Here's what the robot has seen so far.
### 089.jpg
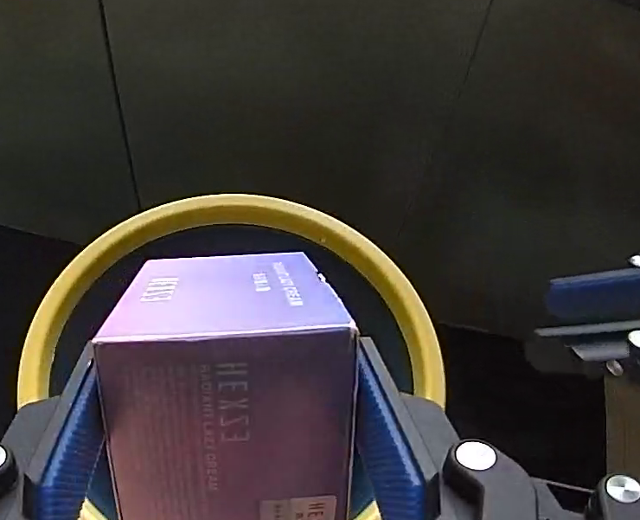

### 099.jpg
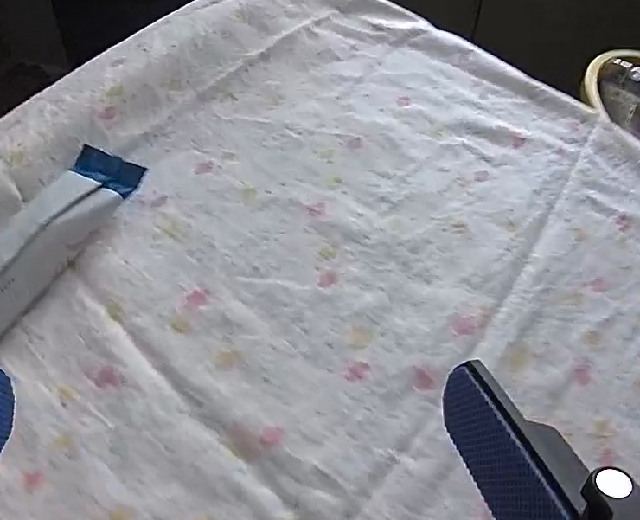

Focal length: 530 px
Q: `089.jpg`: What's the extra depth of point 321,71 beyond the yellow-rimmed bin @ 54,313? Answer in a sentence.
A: Taking the yellow-rimmed bin @ 54,313 as the reference, point 321,71 is farther away by 272mm.
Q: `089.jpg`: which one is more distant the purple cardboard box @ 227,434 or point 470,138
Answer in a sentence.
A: Of the purple cardboard box @ 227,434 and point 470,138, the one farther from the camera is point 470,138.
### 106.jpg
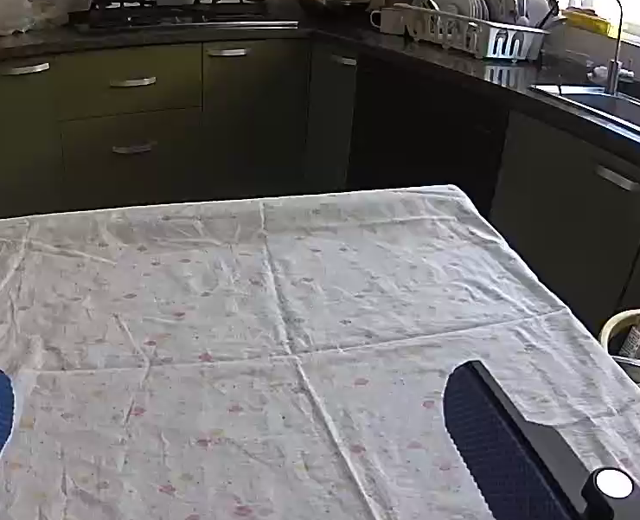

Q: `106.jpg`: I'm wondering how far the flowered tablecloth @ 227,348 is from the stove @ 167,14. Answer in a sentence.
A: Taking depth into account, the stove @ 167,14 and the flowered tablecloth @ 227,348 are 1575mm apart.
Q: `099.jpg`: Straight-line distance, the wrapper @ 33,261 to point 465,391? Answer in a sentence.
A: The distance of the wrapper @ 33,261 from point 465,391 is about 171mm.
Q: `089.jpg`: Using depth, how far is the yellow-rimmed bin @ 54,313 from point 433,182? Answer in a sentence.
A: The segment joining the yellow-rimmed bin @ 54,313 and point 433,182 has a length of 506mm.
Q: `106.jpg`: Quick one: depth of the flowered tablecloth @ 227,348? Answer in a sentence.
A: The distance between the lens and the flowered tablecloth @ 227,348 is 413mm.
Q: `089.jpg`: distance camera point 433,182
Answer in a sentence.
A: Point 433,182 sits 663mm from the camera.
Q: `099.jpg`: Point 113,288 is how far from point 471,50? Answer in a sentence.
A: The straight-line distance between point 471,50 and point 113,288 is 269mm.
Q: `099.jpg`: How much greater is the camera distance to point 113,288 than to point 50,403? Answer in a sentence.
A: Relative to the camera, point 113,288 is deeper than point 50,403 by 31mm.
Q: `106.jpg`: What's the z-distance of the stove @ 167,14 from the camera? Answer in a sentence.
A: From where the picture was taken, the stove @ 167,14 is about 1625mm away.
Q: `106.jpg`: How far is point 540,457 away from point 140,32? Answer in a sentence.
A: Measured in 3D, the distance from point 540,457 to point 140,32 is 1622mm.
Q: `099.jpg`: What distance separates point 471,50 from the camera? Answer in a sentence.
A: Relative to the camera, point 471,50 sits at a depth of 327mm.
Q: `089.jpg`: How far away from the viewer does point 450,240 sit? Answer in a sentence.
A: The z-distance from the camera to point 450,240 is 754mm.
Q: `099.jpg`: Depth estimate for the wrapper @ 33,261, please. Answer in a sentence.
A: Measured from the camera, the wrapper @ 33,261 is 193mm away.
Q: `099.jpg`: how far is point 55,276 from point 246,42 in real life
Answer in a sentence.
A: Between point 246,42 and point 55,276, the distance is 180mm.
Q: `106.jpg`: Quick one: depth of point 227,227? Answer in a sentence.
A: Point 227,227 sits 560mm from the camera.
